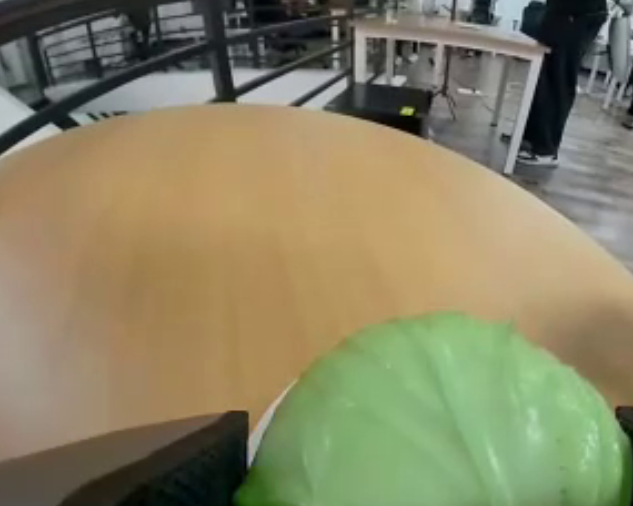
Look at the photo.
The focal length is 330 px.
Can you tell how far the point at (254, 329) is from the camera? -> 18.8 cm
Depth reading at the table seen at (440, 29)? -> 140.0 cm
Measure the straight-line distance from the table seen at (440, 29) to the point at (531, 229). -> 166.1 cm
